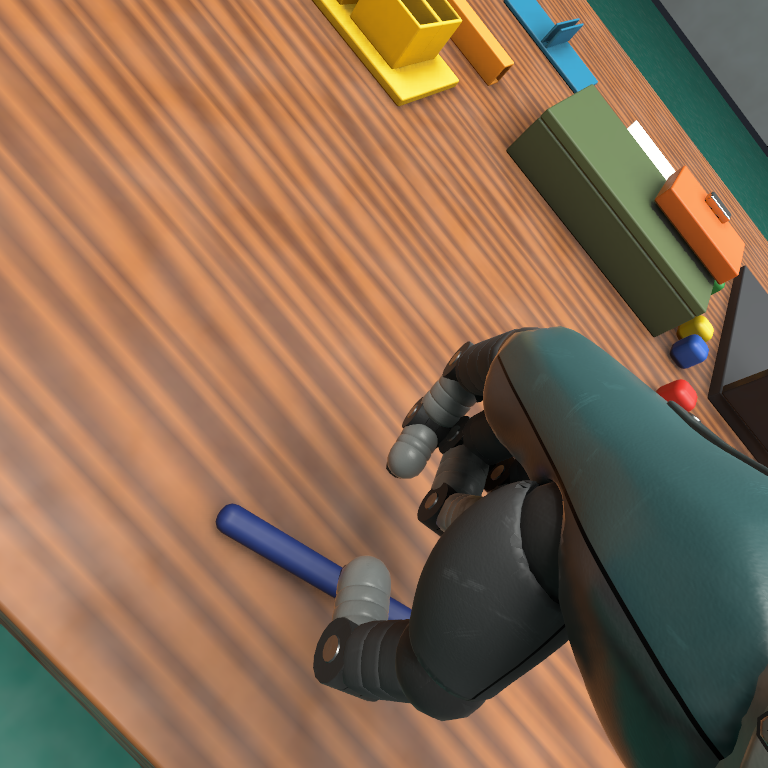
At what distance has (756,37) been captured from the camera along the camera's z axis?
215.84 inches

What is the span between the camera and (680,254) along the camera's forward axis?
48.1 centimetres

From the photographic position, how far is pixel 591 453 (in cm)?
9.2

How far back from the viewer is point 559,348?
0.123m

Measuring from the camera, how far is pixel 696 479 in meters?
0.078

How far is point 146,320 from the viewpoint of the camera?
0.743 ft

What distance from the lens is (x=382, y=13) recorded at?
0.389 metres

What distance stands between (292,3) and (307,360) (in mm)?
287

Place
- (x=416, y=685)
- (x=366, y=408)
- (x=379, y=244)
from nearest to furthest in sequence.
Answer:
(x=416, y=685) → (x=366, y=408) → (x=379, y=244)

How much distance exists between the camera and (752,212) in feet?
14.041

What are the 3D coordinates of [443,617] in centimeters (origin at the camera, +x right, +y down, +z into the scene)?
(1.1, 4.5, 10.3)

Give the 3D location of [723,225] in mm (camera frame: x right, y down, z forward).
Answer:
(325, -152, 512)

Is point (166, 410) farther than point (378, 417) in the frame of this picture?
No

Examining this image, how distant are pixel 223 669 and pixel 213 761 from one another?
0.089 feet

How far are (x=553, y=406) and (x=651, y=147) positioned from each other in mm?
770

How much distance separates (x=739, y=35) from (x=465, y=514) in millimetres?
7492

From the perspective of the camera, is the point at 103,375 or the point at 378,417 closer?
the point at 103,375

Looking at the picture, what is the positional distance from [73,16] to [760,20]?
7.355m

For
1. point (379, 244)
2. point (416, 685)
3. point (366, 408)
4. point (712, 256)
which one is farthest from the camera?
point (712, 256)

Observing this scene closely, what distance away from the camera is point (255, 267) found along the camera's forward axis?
0.270 metres

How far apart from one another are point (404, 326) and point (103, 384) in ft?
0.542

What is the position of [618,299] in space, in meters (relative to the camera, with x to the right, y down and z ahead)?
(0.214, -0.077, 0.489)
